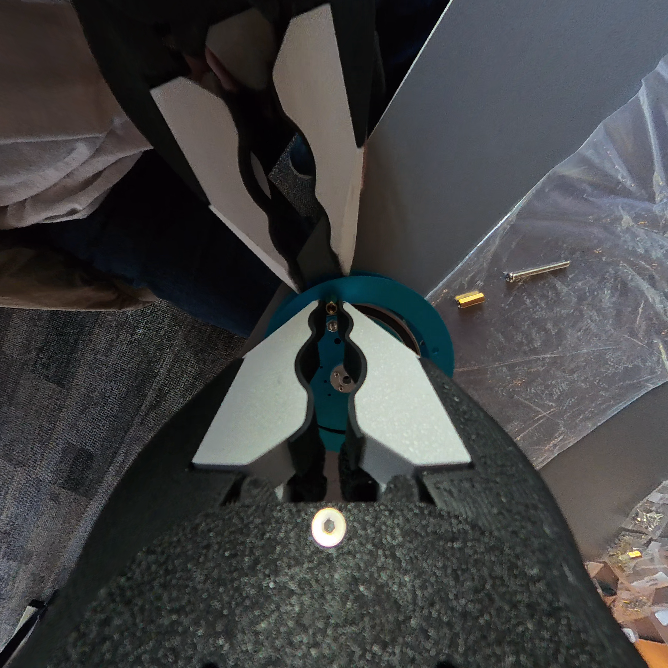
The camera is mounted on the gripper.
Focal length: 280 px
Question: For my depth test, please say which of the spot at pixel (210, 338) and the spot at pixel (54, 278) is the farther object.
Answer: spot at pixel (210, 338)

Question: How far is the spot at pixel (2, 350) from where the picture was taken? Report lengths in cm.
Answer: 101.8

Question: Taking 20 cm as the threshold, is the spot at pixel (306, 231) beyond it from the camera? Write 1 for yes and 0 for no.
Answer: 1

